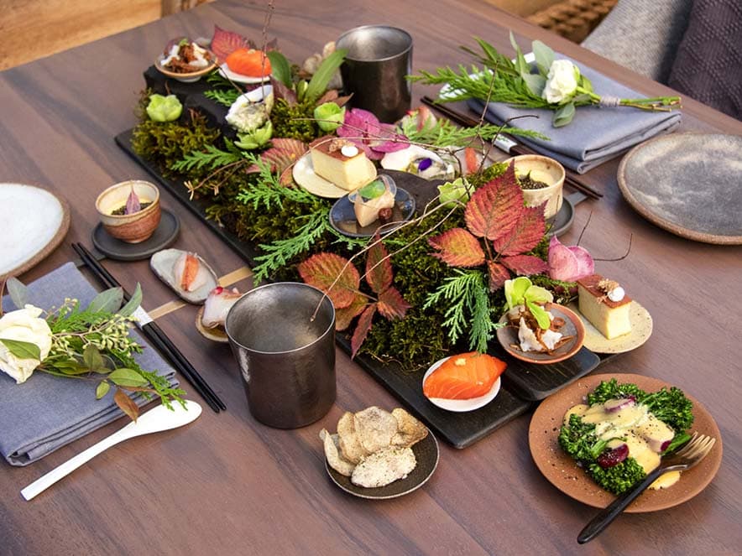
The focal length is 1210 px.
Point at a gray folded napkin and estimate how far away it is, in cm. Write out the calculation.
Position in the image: (586, 126)
Edges: (472, 109), (678, 124)
Size in pixels = √((678 - 472)² + (124 - 109)²) = 207 px
Real size ≈ 23.4 cm
Depth = focal length · real size / size in pixels = 1210 · 23.4 / 207 = 136.8 cm
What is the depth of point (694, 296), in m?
1.178
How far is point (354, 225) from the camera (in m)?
1.186
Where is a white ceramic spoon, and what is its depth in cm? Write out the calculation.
Position in the image: (128, 432)
Edges: (21, 491), (197, 403)
Size in pixels = √((197 - 21)² + (491 - 403)²) = 197 px
Real size ≈ 17.4 cm
Depth = focal length · real size / size in pixels = 1210 · 17.4 / 197 = 106.9 cm
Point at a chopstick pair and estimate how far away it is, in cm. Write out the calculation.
Position in the image: (510, 145)
Edges: (423, 96), (601, 195)
Size in pixels = √((601 - 423)² + (195 - 96)²) = 204 px
Real size ≈ 23.0 cm
Depth = focal length · real size / size in pixels = 1210 · 23.0 / 204 = 136.4 cm
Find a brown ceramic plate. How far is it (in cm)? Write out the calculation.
Position in the image: (582, 481)
Edges: (528, 433), (718, 470)
Size in pixels = √((718 - 528)² + (470 - 433)²) = 194 px
Real size ≈ 16.1 cm
Depth = focal length · real size / size in pixels = 1210 · 16.1 / 194 = 100.4 cm
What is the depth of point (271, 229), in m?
1.241
